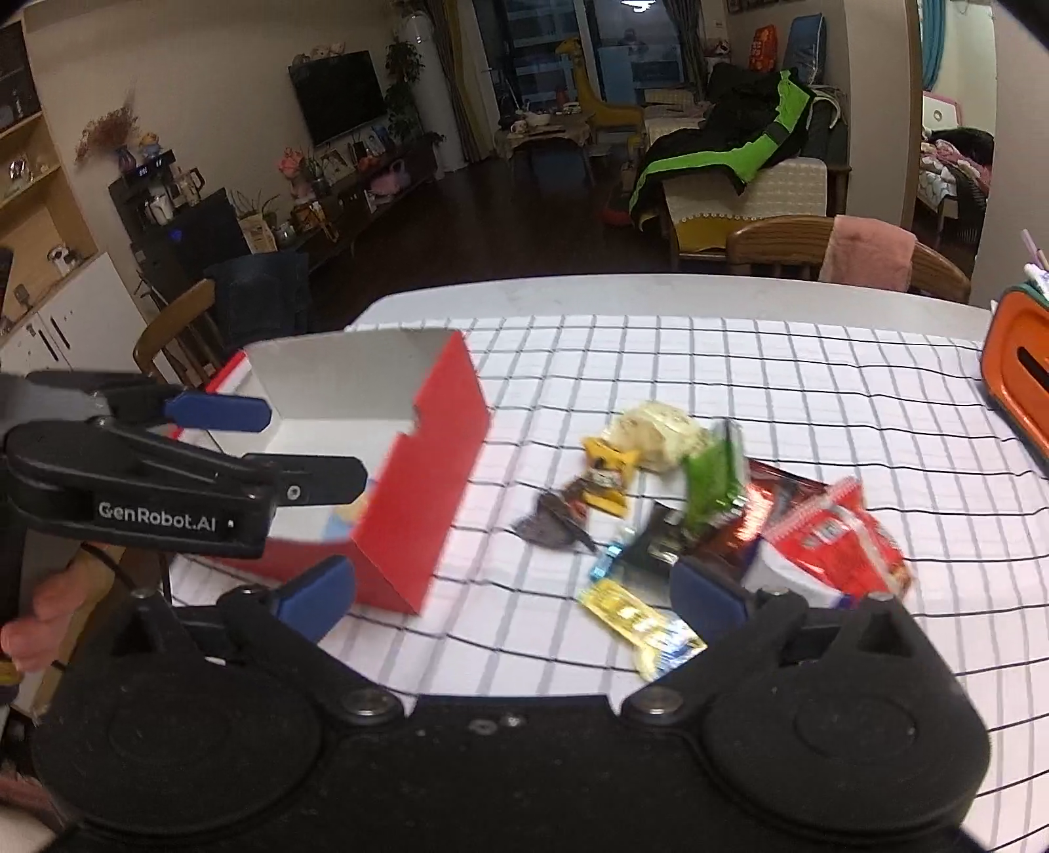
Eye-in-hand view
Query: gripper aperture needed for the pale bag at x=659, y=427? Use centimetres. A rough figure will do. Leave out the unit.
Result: 6
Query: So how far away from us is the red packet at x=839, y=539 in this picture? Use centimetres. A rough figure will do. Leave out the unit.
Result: 26
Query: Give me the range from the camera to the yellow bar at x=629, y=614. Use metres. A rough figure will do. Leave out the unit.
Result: 0.30
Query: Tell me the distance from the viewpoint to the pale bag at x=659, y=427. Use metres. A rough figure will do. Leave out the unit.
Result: 0.36
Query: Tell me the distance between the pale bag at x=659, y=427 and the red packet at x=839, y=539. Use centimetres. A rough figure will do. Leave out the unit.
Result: 16
